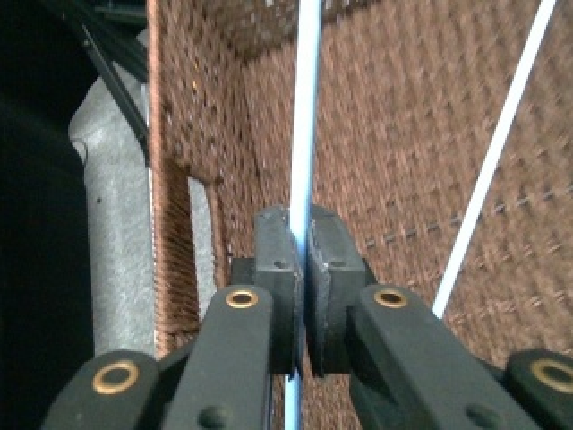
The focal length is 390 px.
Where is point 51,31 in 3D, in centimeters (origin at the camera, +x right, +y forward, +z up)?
(-72.4, 113.1, 56.5)

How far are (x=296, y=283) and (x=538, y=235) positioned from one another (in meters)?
0.192

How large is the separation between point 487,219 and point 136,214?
3.634ft

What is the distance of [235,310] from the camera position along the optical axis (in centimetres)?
6.8

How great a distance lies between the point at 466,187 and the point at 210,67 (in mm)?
179

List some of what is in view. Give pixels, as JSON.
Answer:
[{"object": "blue wire", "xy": [303, 135]}]

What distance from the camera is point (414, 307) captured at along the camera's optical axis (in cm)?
7.0

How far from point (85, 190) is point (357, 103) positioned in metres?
1.176

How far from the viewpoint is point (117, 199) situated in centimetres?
121.6

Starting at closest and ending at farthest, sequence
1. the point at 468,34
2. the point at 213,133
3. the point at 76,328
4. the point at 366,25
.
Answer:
the point at 213,133 → the point at 468,34 → the point at 366,25 → the point at 76,328

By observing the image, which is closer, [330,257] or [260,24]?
[330,257]

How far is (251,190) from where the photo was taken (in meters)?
0.271

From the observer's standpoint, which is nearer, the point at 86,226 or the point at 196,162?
the point at 196,162

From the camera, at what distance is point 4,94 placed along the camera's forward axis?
3.300 feet

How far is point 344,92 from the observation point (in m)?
0.283

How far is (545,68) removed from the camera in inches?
9.34

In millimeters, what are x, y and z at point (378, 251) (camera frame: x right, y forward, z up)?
(56, 246, -23)

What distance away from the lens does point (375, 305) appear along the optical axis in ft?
0.231
